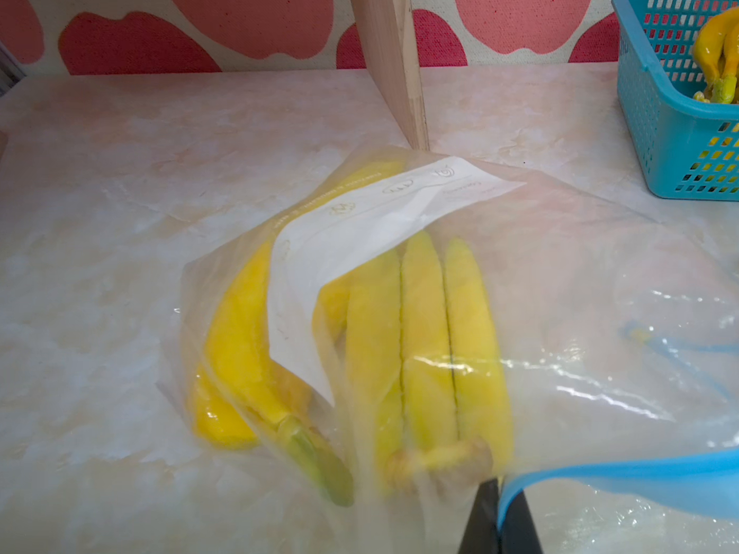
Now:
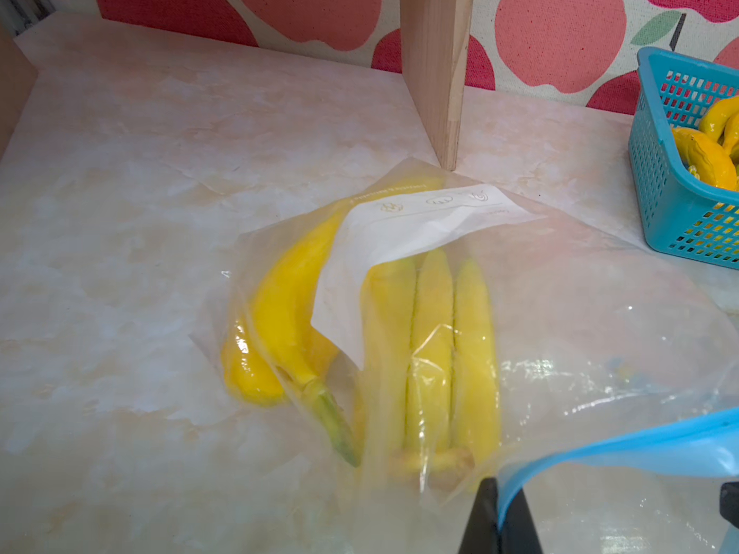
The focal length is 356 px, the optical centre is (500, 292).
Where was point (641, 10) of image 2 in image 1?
out of view
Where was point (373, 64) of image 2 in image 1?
[338, 65]
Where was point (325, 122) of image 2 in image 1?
[290, 131]
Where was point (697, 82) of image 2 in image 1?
[684, 3]
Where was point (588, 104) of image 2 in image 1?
[569, 60]
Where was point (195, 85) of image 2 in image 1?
[159, 120]
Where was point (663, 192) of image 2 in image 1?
[658, 128]
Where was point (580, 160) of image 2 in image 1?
[566, 118]
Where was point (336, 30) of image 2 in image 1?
[294, 38]
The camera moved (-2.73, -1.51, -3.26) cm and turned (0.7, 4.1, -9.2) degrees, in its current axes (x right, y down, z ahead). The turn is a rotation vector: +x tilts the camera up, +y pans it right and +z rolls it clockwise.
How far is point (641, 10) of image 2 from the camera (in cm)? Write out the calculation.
Match in image 1: out of view, so can't triangulate
Depth by eye ≈ 49.2 cm
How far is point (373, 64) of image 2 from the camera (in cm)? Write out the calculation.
Match in image 1: (338, 65)
Lens distortion: small, but non-square pixels can throw off triangulation
Depth by eye ≈ 52.3 cm
